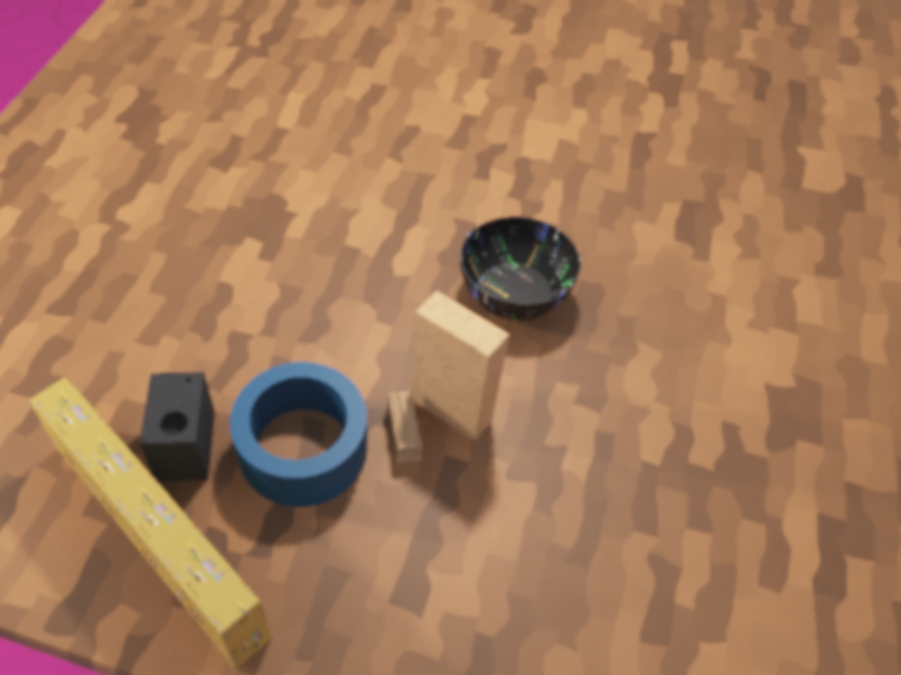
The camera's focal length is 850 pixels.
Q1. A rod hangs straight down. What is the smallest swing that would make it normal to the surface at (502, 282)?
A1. about 0 degrees

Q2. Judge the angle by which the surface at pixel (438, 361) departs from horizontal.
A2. about 90 degrees

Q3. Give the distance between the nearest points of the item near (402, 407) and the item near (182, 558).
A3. about 6 inches

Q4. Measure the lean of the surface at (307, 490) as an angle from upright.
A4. about 0 degrees

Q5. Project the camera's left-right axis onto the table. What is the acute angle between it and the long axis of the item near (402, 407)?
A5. about 79 degrees

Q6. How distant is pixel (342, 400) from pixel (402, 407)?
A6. about 2 inches

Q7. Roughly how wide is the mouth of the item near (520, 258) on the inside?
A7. about 4 inches

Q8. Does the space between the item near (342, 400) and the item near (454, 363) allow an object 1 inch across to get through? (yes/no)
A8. yes

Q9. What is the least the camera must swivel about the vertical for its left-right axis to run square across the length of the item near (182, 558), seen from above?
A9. about 51 degrees

